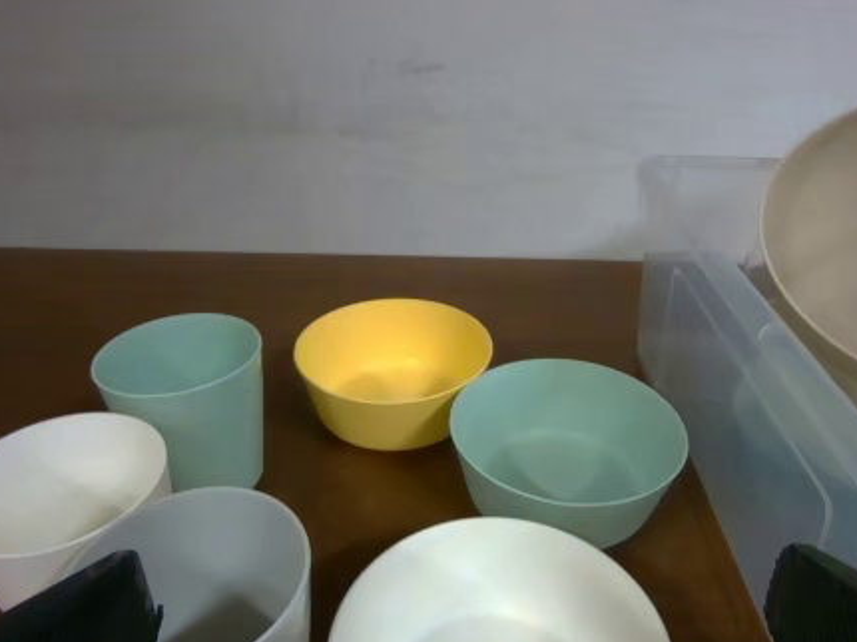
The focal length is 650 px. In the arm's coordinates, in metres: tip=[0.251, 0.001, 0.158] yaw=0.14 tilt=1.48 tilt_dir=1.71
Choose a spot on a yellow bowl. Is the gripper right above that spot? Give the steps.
Yellow bowl: pixel (393, 351)
Going straight down, the gripper lands: below the picture
Offset right in the picture ≈ -0.049 m
Offset up in the picture ≈ 0.319 m
Picture right, in the arm's axes = (cos(yaw), sin(yaw)) = (cos(0.14), sin(0.14)) = (0.990, 0.140)
Picture up, in the arm's axes = (-sin(yaw), cos(yaw)) = (-0.140, 0.990)
Move = offset right × picture right + offset up × picture up = -0.049 × (0.990, 0.140) + 0.319 × (-0.140, 0.990) = (-0.093, 0.309) m
New position = tip + move = (0.251, 0.001) + (-0.093, 0.309) = (0.158, 0.310) m
Distance to move = √((-0.093)² + 0.309²) = 0.323 m
Lined up (within 0.02 m)? 0.323 ≥ 0.02, so no
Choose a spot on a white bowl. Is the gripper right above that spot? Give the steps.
White bowl: pixel (495, 621)
Going straight down, the gripper lands: below the picture
Offset right in the picture ≈ 0.016 m
Offset up in the picture ≈ 0.113 m
Picture right, in the arm's axes = (cos(yaw), sin(yaw)) = (cos(0.14), sin(0.14)) = (0.990, 0.140)
Picture up, in the arm's axes = (-sin(yaw), cos(yaw)) = (-0.140, 0.990)
Move = offset right × picture right + offset up × picture up = 0.016 × (0.990, 0.140) + 0.113 × (-0.140, 0.990) = (0.000, 0.114) m
New position = tip + move = (0.251, 0.001) + (0.000, 0.114) = (0.251, 0.115) m
Distance to move = √(0.000² + 0.114²) = 0.114 m
Lined up (within 0.02 m)? 0.114 ≥ 0.02, so no
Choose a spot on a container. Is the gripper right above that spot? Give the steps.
Container: pixel (571, 435)
Going straight down, the gripper lands: below the picture
Offset right in the picture ≈ 0.065 m
Offset up in the picture ≈ 0.244 m
Picture right, in the arm's axes = (cos(yaw), sin(yaw)) = (cos(0.14), sin(0.14)) = (0.990, 0.140)
Picture up, in the arm's axes = (-sin(yaw), cos(yaw)) = (-0.140, 0.990)
Move = offset right × picture right + offset up × picture up = 0.065 × (0.990, 0.140) + 0.244 × (-0.140, 0.990) = (0.030, 0.251) m
New position = tip + move = (0.251, 0.001) + (0.030, 0.251) = (0.281, 0.252) m
Distance to move = √(0.030² + 0.251²) = 0.253 m
Lined up (within 0.02 m)? 0.253 ≥ 0.02, so no
